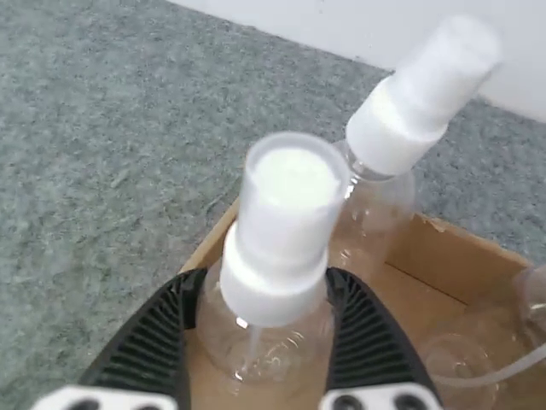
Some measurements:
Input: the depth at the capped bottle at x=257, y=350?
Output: 12.7 centimetres from the camera.
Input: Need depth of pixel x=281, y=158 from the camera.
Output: Looks like 9.9 centimetres.
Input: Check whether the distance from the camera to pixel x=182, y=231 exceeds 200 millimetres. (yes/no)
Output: yes
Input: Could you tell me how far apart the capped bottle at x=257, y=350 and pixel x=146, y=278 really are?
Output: It comes to 14.7 centimetres.
